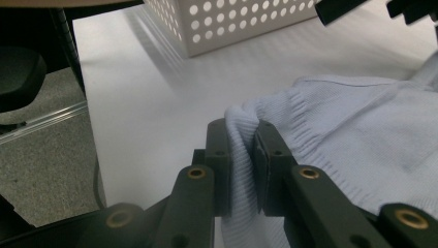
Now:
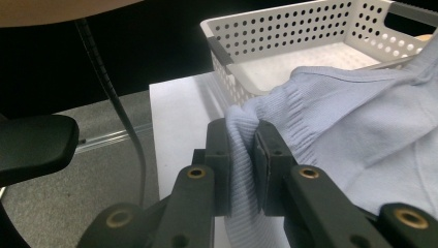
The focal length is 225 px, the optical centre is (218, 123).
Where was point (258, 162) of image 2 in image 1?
on the gripper
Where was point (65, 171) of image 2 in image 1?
[6, 157]
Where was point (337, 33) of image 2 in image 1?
out of view
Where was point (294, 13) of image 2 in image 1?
out of view
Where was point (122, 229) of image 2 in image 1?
on the gripper
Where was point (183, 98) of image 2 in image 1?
[112, 29]
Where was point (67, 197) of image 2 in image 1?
[14, 183]
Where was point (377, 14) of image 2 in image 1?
out of view
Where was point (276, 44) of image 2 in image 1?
out of view
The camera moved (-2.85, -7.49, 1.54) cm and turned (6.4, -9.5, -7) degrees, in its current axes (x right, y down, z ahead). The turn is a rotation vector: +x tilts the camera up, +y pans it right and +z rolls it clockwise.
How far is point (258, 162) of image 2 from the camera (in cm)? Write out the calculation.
In image 1: it moves with the camera, so can't triangulate
Estimated depth ≈ 8.5 cm
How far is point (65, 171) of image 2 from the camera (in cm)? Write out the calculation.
In image 1: (6, 157)
Lens distortion: small
Corrected for the turn = (6, 157) rotated by (-6.4, 9.5, 7) degrees = (61, 156)
Parallax in y = 156 - 171 = -15 px
Pixels from centre = 156 - 123 = 33 px
Depth = (focal length · move down - pixels from centre · move ahead) / parallax = (225 · (-7.49) - 33 · 1.54) / (-15) = (-1685.25 - 50.82) / (-15) = -1736.07 / (-15) = 115.7 cm
